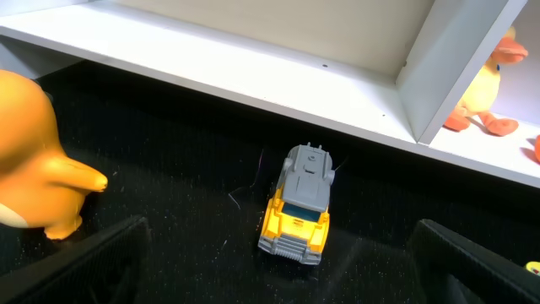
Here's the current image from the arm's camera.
the truck located at x=297, y=207 measured length: 110 mm
estimated width of the truck located at x=297, y=207: 51 mm
